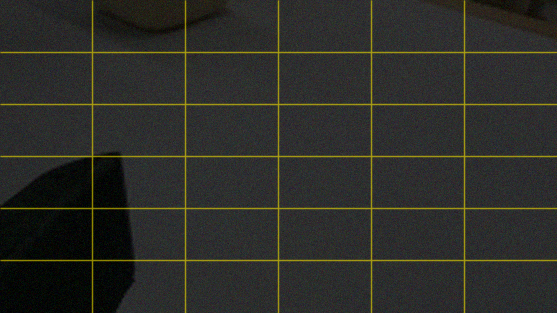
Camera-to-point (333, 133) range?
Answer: 28.5 cm
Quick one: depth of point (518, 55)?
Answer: 37.0 cm
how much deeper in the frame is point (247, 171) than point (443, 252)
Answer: 4.4 cm
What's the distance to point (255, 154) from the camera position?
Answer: 27.0 cm
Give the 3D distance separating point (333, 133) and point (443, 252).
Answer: 9.3 cm
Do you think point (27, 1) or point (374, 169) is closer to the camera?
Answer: point (374, 169)
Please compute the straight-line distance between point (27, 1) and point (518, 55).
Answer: 36.0 cm
